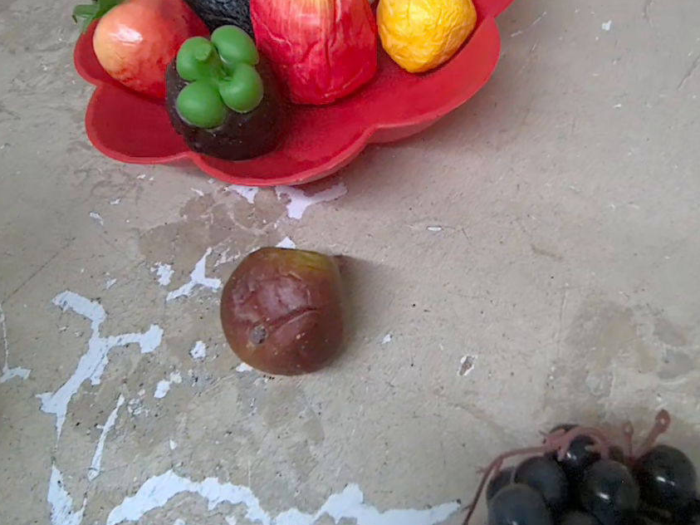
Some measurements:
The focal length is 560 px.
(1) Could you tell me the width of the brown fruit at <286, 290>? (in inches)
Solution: It's about 2.0 inches across.
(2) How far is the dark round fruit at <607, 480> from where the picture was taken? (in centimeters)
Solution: 16.9 centimeters or so.
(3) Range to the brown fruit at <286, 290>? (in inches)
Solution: It's 8.6 inches away.
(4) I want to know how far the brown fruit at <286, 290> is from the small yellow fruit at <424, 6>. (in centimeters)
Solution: That's roughly 16.9 centimeters.
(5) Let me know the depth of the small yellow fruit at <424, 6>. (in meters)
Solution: I'd estimate 0.301 meters.
